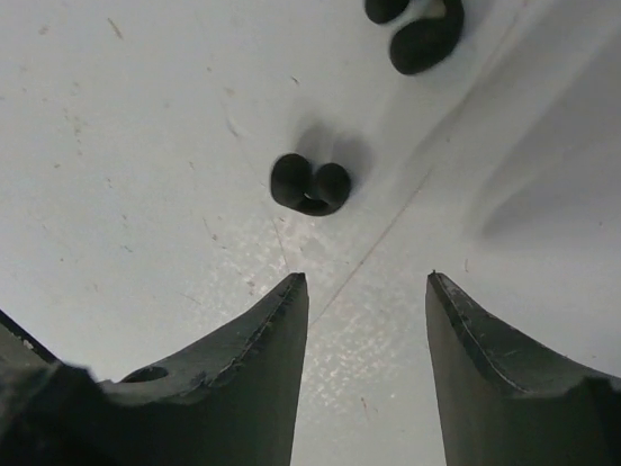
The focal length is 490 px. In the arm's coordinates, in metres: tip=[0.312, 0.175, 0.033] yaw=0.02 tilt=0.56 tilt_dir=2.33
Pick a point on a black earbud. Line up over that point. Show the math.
Black earbud: pixel (309, 193)
Where the gripper would land: (392, 247)
Error right in the picture ~ -0.027 m
Error up in the picture ~ 0.020 m
Picture right, in the arm's axes = (cos(yaw), sin(yaw)) = (cos(0.02), sin(0.02)) = (1.000, 0.020)
Picture up, in the arm's axes = (-sin(yaw), cos(yaw)) = (-0.020, 1.000)
Move = error right * picture right + error up * picture up = -0.027 * (1.000, 0.020) + 0.020 * (-0.020, 1.000) = (-0.027, 0.019) m
New position = tip + move = (0.312, 0.175) + (-0.027, 0.019) = (0.285, 0.194) m
Length of the move = sqrt((-0.027)**2 + 0.019**2) = 0.033 m
Lined up already (within 0.02 m)? 0.033 >= 0.02, so no
